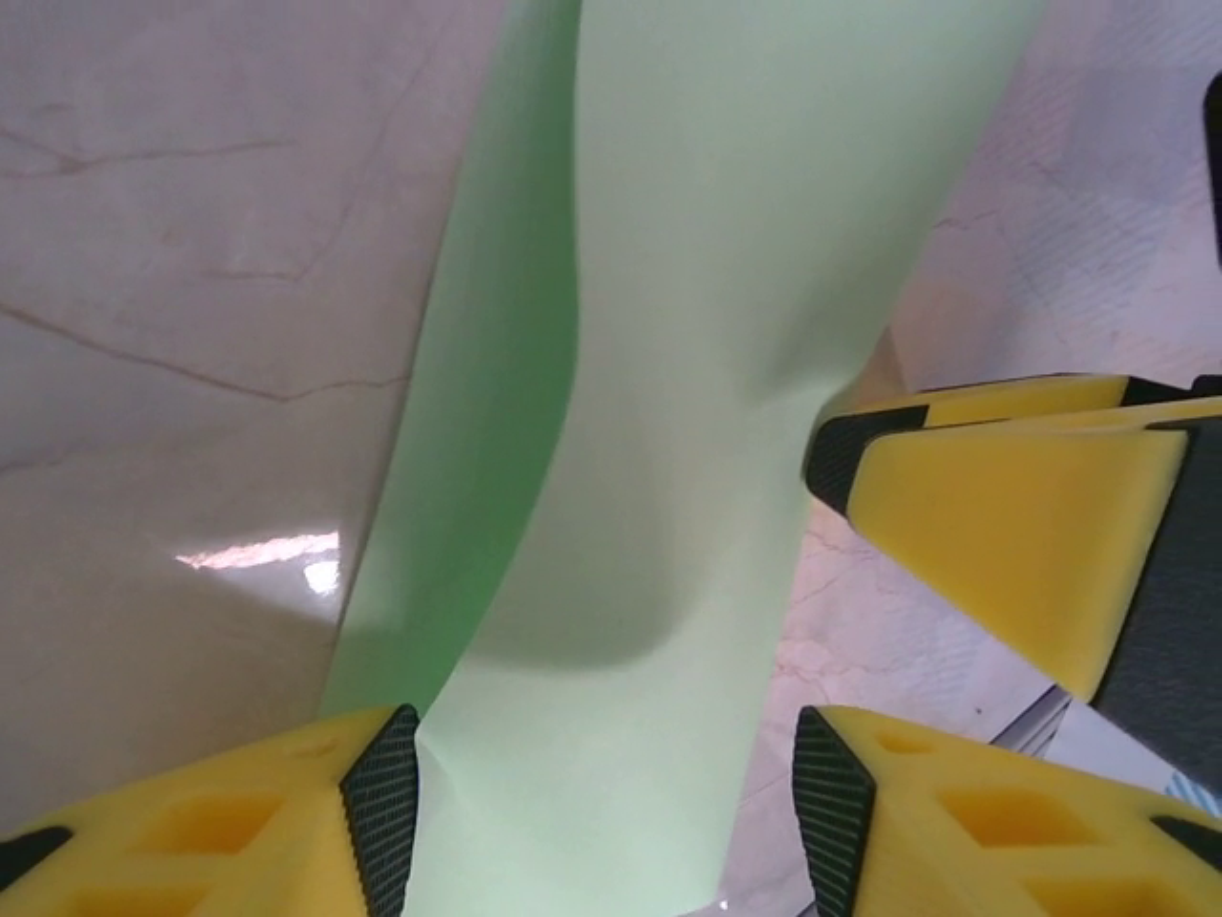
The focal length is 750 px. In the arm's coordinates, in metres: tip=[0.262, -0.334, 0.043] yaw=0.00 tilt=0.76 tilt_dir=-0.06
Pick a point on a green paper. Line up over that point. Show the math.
Green paper: at (774, 148)
Where the gripper would land: (489, 647)
Gap right in the image: about 0.054 m
Gap up in the image: about 0.063 m
Image right, in the arm's axes = (cos(yaw), sin(yaw)) = (cos(0.00), sin(0.00)) = (1.000, 0.000)
Image up, in the arm's axes = (-sin(yaw), cos(yaw)) = (0.000, 1.000)
Move = gap right * image right + gap up * image up = 0.054 * (1.000, 0.000) + 0.063 * (0.000, 1.000) = (0.054, 0.063) m
Goal = tip + move = (0.262, -0.334) + (0.054, 0.063) = (0.316, -0.271) m
Distance to move = sqrt(0.054^2 + 0.063^2) = 0.083 m
Lined up before moving (within 0.02 m)? 0.083 >= 0.02, so no
